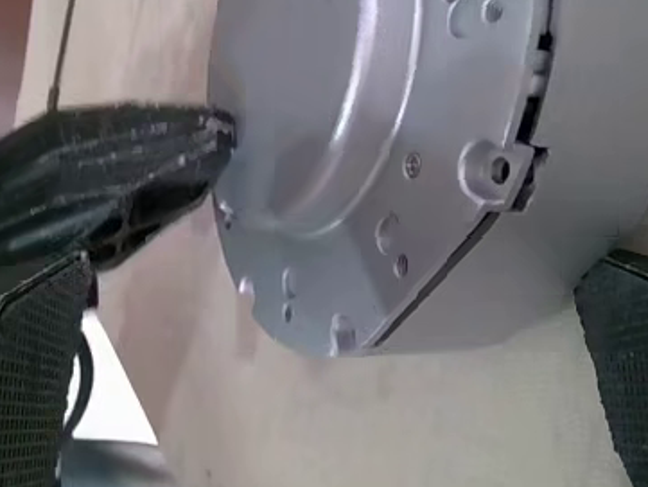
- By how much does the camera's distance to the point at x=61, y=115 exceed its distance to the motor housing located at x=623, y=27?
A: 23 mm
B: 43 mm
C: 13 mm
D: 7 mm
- B: 43 mm
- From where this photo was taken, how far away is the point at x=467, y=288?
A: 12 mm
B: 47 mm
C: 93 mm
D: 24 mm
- C: 93 mm
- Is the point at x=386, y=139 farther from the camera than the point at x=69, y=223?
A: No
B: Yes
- A: No
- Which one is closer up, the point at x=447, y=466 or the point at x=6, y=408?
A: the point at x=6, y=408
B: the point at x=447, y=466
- A: the point at x=6, y=408
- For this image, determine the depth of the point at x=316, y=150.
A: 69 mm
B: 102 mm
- B: 102 mm
